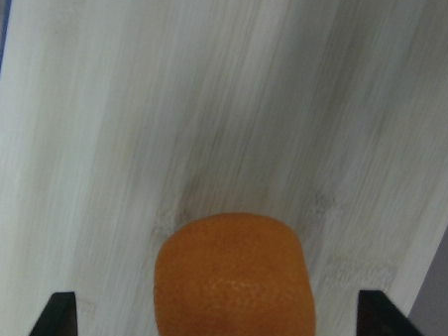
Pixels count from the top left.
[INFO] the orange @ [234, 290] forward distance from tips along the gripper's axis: 21mm
